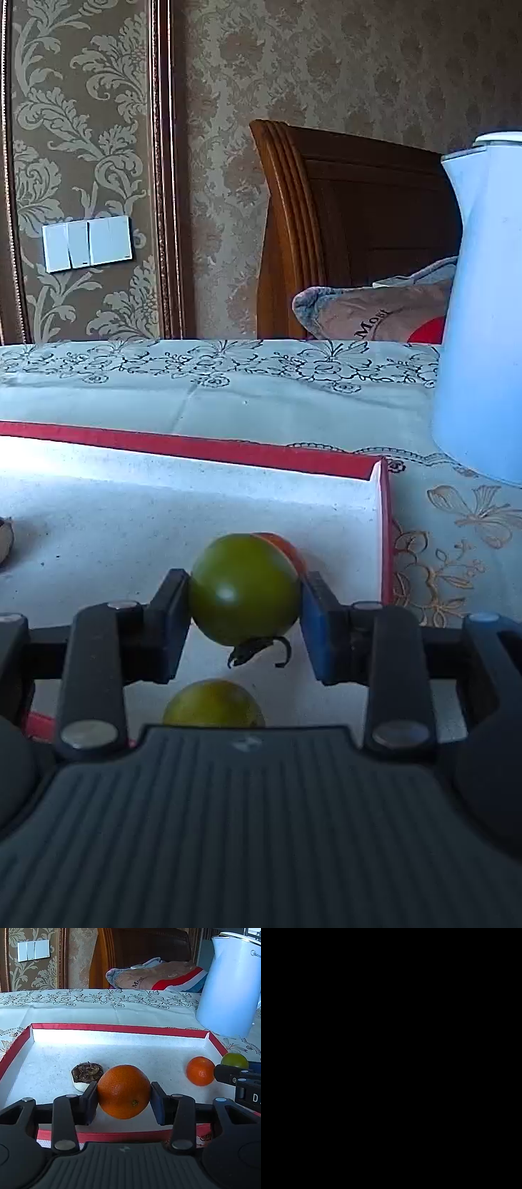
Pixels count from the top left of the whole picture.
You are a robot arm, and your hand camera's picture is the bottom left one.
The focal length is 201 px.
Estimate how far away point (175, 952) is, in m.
2.041
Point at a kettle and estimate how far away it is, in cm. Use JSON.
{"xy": [237, 986], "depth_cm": 37.3}
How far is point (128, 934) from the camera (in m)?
1.264
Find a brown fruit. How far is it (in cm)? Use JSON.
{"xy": [87, 1075], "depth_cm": 23.1}
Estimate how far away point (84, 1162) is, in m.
0.051
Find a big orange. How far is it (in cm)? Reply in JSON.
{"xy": [123, 1091], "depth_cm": 12.9}
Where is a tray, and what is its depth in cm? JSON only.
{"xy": [115, 1029], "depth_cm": 32.6}
